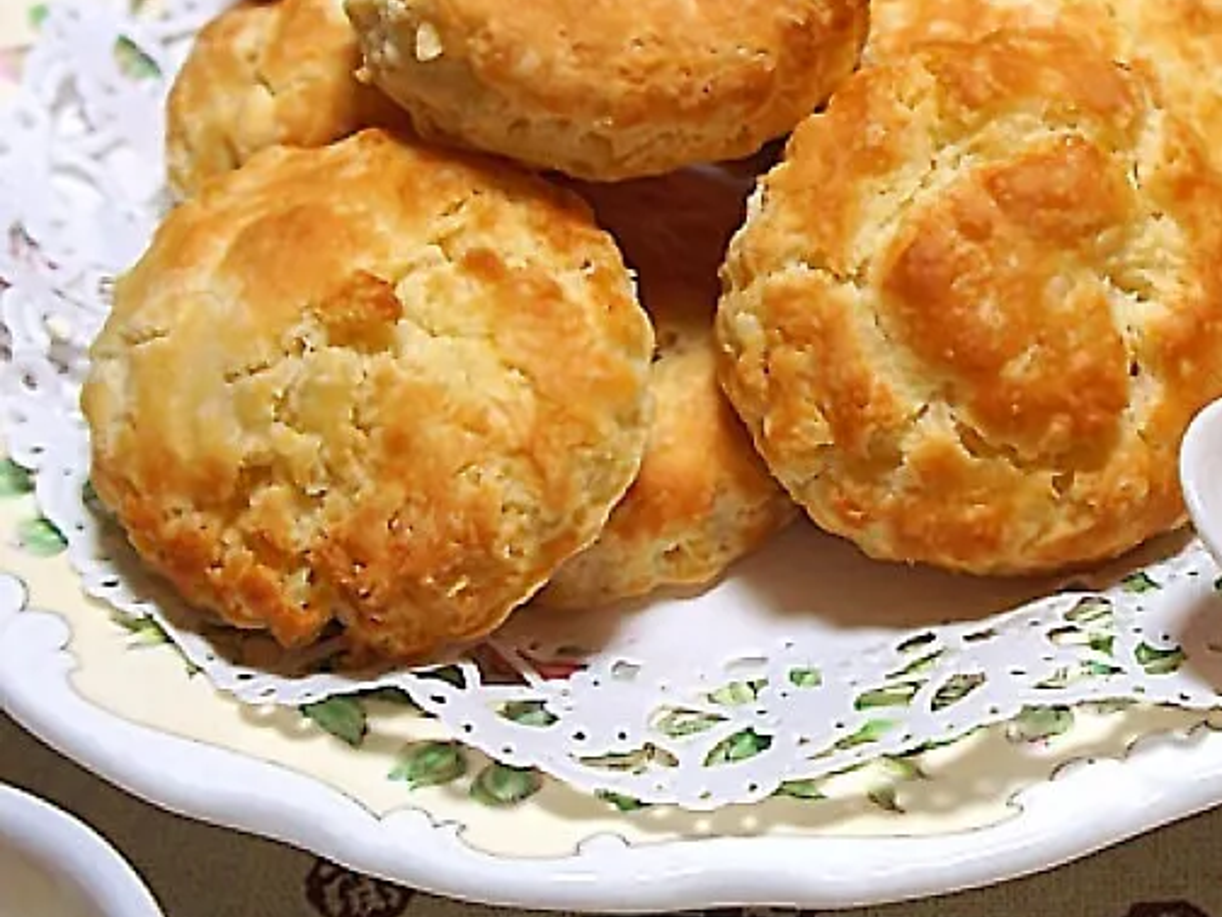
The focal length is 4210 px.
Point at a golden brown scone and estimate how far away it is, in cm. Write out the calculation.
Location: (369, 394)
Edge pixels: (93, 457), (651, 331)
Apparent span = √((651 − 93)² + (457 − 331)²) = 572 px
Actual span ≈ 6.0 cm
Depth = focal length × actual span / apparent span = 4210 × 6.0 / 572 = 44.2 cm
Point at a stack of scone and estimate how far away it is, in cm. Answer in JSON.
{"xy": [607, 226], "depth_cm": 47.8}
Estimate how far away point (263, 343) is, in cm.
44.3
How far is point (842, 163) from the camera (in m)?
0.456
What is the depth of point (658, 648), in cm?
45.5
